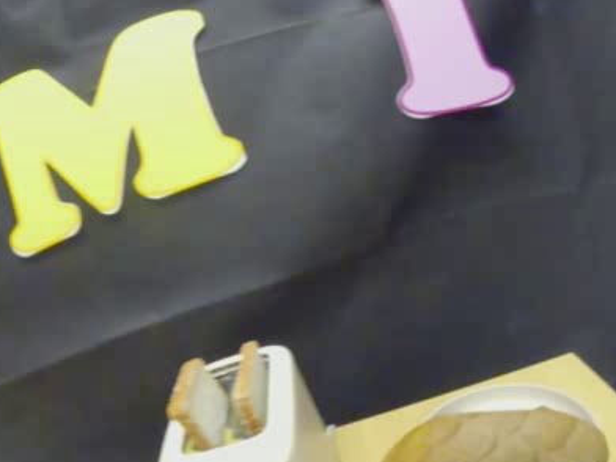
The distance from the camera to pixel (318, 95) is 68 cm.
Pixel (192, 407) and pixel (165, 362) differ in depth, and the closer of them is pixel (192, 407).
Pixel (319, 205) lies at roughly 69 cm from the camera.
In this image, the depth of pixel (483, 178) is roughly 70 cm.
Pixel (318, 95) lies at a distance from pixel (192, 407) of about 48 cm.
